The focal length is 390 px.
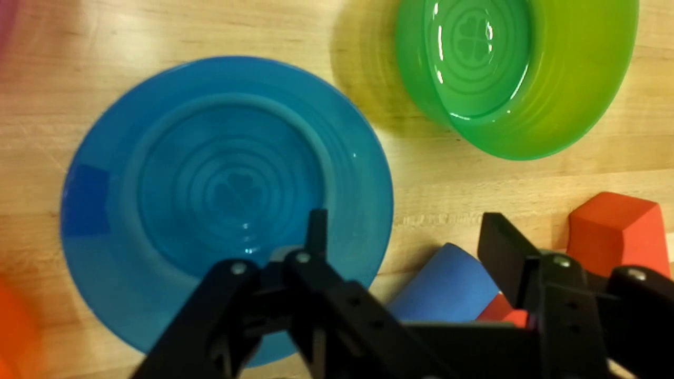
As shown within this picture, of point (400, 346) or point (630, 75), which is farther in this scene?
point (630, 75)

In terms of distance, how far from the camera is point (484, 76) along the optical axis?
0.709 feet

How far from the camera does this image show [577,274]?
0.372 ft

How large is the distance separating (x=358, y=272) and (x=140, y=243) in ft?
0.315

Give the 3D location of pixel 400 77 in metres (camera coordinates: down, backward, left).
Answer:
(-0.059, -0.203, -0.033)

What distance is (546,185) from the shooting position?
25.3cm

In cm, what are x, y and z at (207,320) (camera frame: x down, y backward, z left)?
(3.0, -9.0, 3.0)

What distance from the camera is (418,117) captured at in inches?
8.36

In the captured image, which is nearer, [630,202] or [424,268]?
[424,268]

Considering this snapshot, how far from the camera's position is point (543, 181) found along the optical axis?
0.252 m

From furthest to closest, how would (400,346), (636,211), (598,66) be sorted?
(636,211), (598,66), (400,346)

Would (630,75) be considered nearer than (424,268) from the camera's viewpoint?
No

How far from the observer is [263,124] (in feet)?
0.548

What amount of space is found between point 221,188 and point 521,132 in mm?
155

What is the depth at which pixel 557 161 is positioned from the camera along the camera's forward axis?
25.2cm

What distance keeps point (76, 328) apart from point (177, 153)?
0.097 meters

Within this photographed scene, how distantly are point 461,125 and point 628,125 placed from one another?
0.144 meters

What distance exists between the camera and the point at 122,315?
154 millimetres

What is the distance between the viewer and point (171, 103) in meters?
0.153

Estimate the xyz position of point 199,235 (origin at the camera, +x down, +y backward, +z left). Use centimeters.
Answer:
(2.0, -17.0, 6.0)

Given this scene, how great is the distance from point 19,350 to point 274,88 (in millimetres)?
149

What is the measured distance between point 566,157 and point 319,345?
0.746ft

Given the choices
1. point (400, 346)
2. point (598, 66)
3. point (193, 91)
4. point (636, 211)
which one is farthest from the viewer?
point (636, 211)
